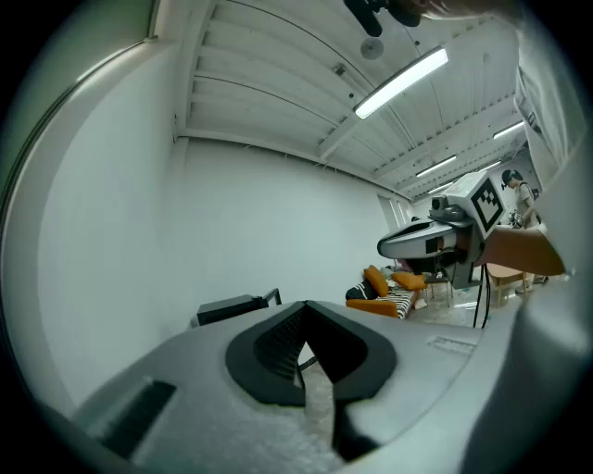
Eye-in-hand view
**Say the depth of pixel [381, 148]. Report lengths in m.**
2.262 m

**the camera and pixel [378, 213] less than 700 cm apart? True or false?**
true

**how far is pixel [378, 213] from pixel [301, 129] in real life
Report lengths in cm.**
259.9 cm

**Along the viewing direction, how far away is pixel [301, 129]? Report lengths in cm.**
166.9 cm

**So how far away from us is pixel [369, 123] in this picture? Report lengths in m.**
1.651 m

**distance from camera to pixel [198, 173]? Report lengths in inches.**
46.7 in

